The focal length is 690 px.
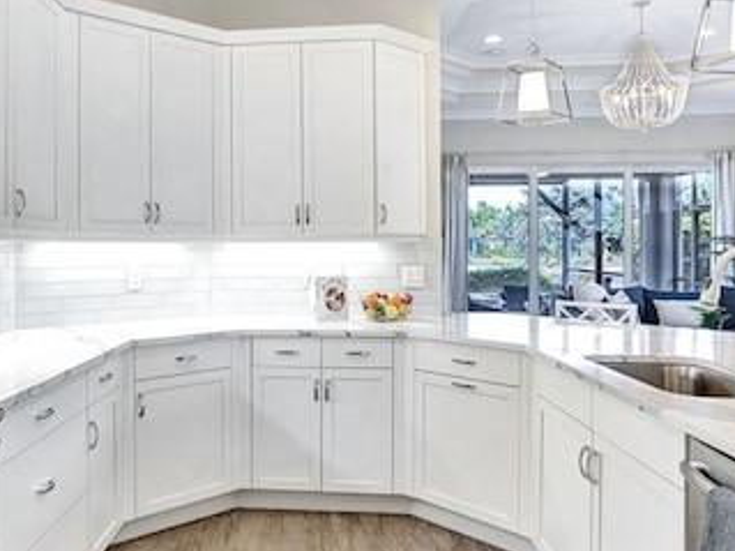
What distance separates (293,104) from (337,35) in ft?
1.38

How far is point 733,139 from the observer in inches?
335

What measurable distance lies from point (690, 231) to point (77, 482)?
26.1 ft

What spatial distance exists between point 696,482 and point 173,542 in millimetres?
2122

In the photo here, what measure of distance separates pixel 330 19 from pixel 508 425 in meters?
2.36

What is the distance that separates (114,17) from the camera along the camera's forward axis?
2970 millimetres

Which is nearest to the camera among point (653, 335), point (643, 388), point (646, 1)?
point (643, 388)

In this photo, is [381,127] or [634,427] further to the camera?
[381,127]

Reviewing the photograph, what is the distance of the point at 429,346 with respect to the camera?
10.9ft

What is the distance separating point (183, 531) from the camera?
3093mm

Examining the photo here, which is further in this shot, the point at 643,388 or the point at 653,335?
the point at 653,335

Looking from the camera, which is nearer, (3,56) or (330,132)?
(3,56)

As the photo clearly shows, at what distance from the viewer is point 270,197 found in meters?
3.56

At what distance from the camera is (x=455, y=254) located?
8.31 m

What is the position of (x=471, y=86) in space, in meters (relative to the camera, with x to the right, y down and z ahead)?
(1.02, -1.98, 7.46)

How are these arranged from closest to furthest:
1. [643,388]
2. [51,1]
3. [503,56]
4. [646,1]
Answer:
[643,388], [51,1], [646,1], [503,56]

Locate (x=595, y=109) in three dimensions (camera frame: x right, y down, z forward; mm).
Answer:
(2398, -1816, 8012)

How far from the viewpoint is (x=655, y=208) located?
28.4 feet

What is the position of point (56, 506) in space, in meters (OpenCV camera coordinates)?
(-1.02, 0.75, 2.15)

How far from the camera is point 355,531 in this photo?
324 centimetres

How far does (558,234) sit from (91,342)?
6666 millimetres

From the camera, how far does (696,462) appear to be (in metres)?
1.76

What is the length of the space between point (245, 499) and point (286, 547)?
469 mm
